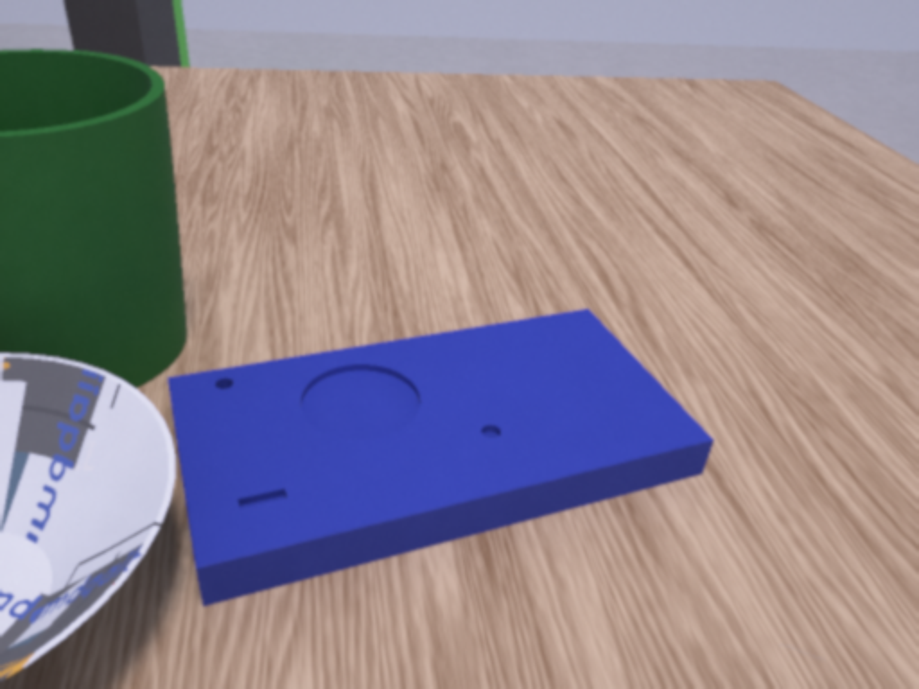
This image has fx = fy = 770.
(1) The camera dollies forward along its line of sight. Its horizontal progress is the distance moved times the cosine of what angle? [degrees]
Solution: Approximately 35 degrees.
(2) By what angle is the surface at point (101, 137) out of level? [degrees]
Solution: Approximately 88 degrees.
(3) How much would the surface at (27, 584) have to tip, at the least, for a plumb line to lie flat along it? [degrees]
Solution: Approximately 90 degrees.
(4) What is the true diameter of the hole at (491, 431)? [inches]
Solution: Approximately 0.3 in.
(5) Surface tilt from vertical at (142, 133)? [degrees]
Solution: Approximately 2 degrees.
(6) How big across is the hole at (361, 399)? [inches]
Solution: Approximately 1.7 in.
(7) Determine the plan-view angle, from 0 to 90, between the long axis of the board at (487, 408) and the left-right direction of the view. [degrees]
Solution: Approximately 22 degrees.
